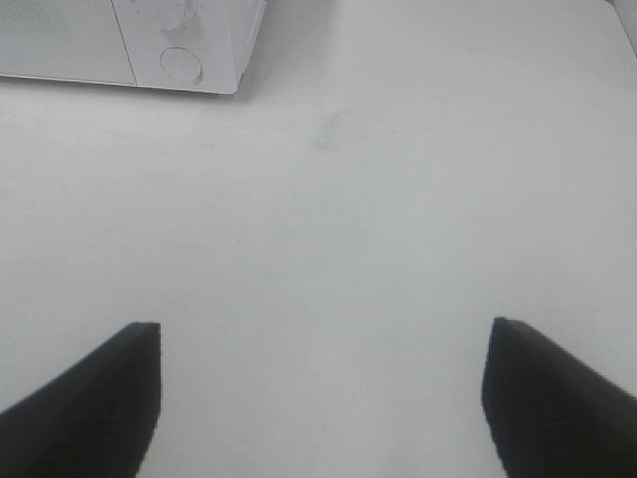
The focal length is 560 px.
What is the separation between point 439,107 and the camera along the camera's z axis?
1.735 ft

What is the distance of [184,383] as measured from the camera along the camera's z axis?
1.191ft

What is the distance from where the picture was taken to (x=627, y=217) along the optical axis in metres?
0.450

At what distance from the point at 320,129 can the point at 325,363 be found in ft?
0.740

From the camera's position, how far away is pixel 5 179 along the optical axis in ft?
1.527

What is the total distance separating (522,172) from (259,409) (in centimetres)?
29.3

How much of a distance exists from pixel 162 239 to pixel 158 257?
1.7 cm

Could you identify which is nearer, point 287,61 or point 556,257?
point 556,257

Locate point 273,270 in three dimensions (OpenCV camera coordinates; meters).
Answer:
(-0.033, 0.023, 0.415)

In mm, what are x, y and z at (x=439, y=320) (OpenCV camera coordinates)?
(83, 56, 392)

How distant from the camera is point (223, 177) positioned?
1.540 ft

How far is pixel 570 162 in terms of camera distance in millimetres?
487

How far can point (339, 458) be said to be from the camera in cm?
33.7

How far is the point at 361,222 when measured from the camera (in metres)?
0.443

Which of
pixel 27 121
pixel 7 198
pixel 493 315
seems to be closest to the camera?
pixel 493 315

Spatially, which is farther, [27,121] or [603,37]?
[603,37]

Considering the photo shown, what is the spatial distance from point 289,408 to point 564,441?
11.00 inches

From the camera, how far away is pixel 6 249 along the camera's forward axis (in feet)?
1.390

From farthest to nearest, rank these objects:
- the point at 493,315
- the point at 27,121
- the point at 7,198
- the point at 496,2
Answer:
1. the point at 496,2
2. the point at 27,121
3. the point at 7,198
4. the point at 493,315

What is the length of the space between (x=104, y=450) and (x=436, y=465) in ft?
0.919

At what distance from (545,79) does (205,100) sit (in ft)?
1.099

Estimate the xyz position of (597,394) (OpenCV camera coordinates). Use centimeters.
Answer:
(4.3, 2.4, 8.8)

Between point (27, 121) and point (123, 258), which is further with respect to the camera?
point (27, 121)
